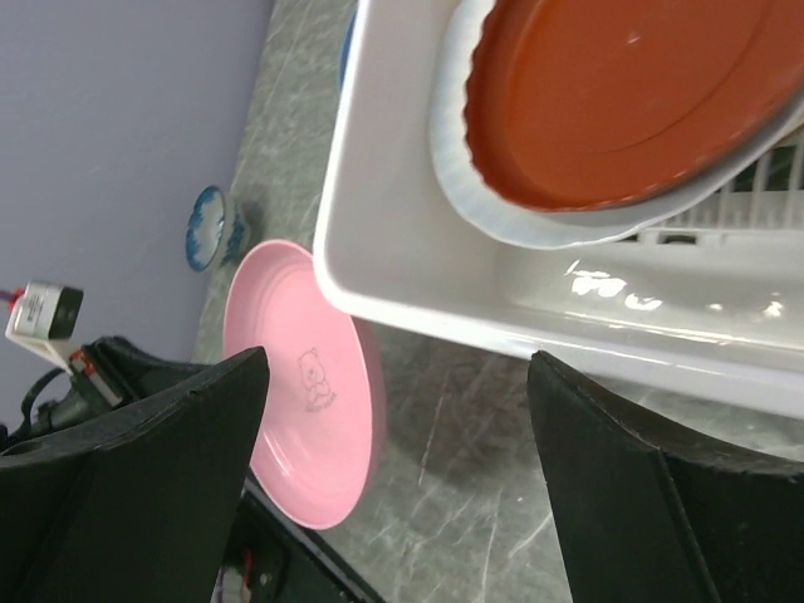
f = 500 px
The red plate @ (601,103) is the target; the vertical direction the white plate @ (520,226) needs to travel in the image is up.
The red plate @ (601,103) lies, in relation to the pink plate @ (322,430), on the right side of it in the image.
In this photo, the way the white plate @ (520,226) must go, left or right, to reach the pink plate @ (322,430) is left.
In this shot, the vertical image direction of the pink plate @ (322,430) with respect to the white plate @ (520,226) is down.
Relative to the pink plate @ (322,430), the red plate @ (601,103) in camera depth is closer.
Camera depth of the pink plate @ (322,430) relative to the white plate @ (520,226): farther.
